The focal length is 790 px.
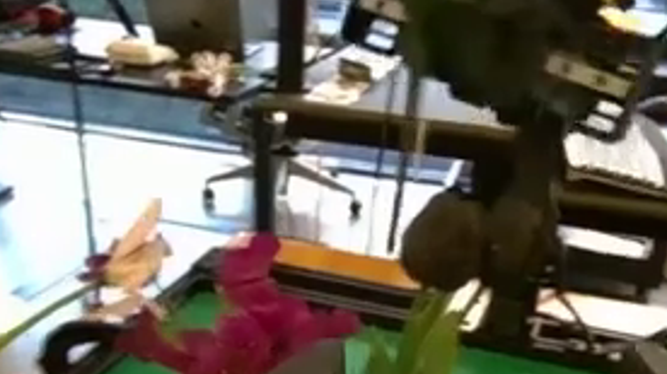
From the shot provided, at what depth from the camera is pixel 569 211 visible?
1.099 meters

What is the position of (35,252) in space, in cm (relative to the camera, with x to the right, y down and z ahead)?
(-108.1, 24.4, 294.0)

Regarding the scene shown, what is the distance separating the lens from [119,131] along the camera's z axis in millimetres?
3930

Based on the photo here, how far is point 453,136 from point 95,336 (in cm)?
59.4

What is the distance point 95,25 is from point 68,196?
3.341 feet

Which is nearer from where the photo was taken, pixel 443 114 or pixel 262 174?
pixel 443 114

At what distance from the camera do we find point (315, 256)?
1007 millimetres

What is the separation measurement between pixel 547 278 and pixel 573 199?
341 mm

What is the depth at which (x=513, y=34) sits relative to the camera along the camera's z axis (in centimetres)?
40.8

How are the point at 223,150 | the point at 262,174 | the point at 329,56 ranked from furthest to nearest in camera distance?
1. the point at 223,150
2. the point at 262,174
3. the point at 329,56

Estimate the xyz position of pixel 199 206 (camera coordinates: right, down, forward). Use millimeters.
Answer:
(-555, 87, 3355)

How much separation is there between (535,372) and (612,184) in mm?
410

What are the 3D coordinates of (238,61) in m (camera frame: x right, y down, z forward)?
(-0.276, -0.367, 2.393)

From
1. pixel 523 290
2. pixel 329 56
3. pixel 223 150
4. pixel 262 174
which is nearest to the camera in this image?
pixel 523 290

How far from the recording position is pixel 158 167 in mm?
3695

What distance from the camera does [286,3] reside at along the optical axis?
1.219 meters

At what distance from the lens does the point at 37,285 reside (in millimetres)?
2706

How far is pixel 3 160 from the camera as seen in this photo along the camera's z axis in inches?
145.76

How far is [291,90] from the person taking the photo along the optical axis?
1.259 metres

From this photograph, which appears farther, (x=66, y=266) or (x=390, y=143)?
(x=66, y=266)

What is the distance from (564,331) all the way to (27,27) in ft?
7.307

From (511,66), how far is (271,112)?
2.827 feet
